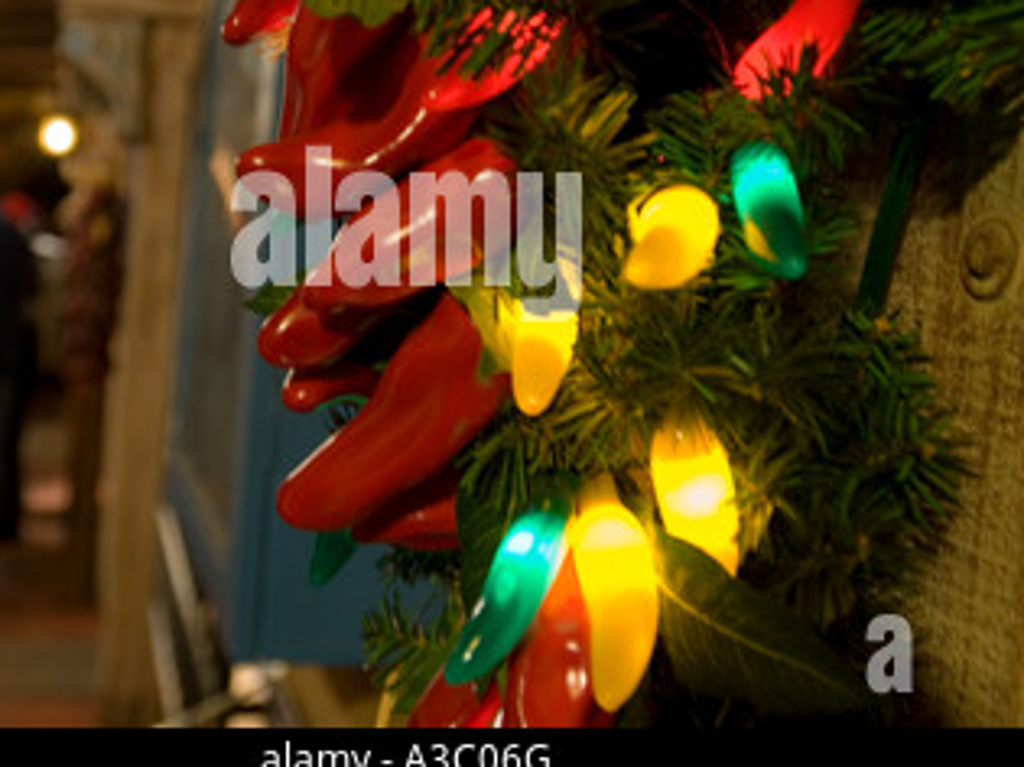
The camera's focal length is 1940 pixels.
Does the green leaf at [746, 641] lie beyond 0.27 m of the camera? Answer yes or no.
yes
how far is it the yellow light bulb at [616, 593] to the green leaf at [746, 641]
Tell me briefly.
Best guess: 0.041 m.
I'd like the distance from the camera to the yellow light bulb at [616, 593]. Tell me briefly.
Roughly 0.560 m.
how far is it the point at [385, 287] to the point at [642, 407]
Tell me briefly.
Looks like 0.085 m.
